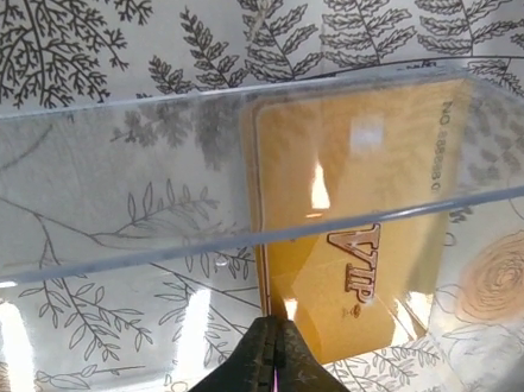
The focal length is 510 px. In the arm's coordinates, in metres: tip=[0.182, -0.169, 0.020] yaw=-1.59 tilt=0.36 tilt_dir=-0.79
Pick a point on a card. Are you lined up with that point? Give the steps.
Card: at (347, 211)
Where the gripper would land: (264, 302)
Error right in the image ≈ 0.022 m
Error up in the image ≈ 0.031 m
Image right, in the arm's axes = (cos(yaw), sin(yaw)) = (cos(-1.59), sin(-1.59)) = (-0.019, -1.000)
Image up, in the arm's axes = (-sin(yaw), cos(yaw)) = (1.000, -0.019)
Move = error right * image right + error up * image up = 0.022 * (-0.019, -1.000) + 0.031 * (1.000, -0.019) = (0.031, -0.023) m
New position = tip + move = (0.182, -0.169) + (0.031, -0.023) = (0.213, -0.192) m
Length of the move = sqrt(0.031^2 + (-0.023)^2) = 0.039 m
Lined up (within 0.02 m)? 0.039 >= 0.02, so no
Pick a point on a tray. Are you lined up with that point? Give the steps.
Tray: at (73, 211)
Where the gripper would land: (264, 302)
Error right in the image ≈ -0.048 m
Error up in the image ≈ 0.038 m
Image right, in the arm's axes = (cos(yaw), sin(yaw)) = (cos(-1.59), sin(-1.59)) = (-0.019, -1.000)
Image up, in the arm's axes = (-sin(yaw), cos(yaw)) = (1.000, -0.019)
Move = error right * image right + error up * image up = -0.048 * (-0.019, -1.000) + 0.038 * (1.000, -0.019) = (0.039, 0.047) m
New position = tip + move = (0.182, -0.169) + (0.039, 0.047) = (0.221, -0.122) m
Length of the move = sqrt(0.039^2 + 0.047^2) = 0.061 m
Lined up (within 0.02 m)? 0.061 >= 0.02, so no
